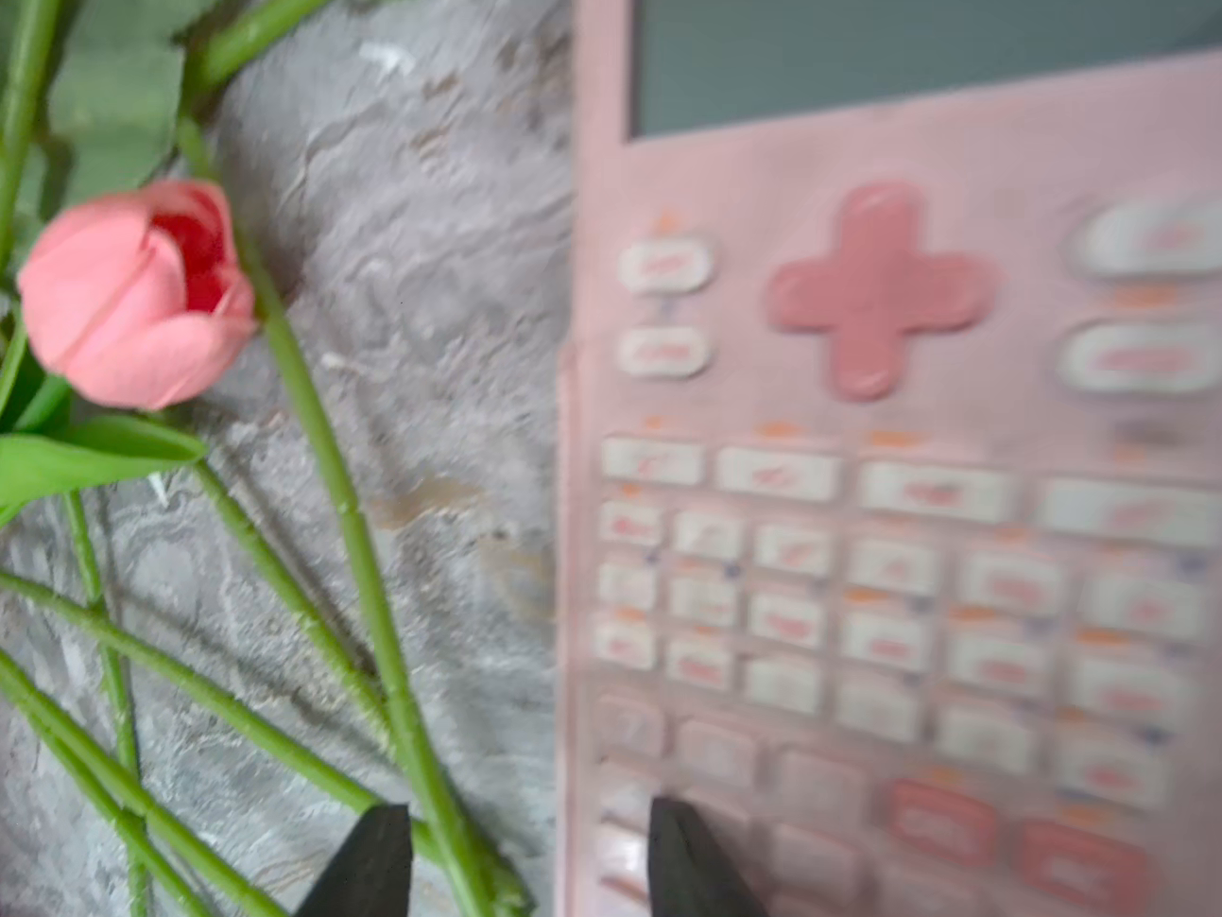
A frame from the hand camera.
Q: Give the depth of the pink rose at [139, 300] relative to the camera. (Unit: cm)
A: About 11.4 centimeters.
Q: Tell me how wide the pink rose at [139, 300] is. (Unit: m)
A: About 0.042 meters.
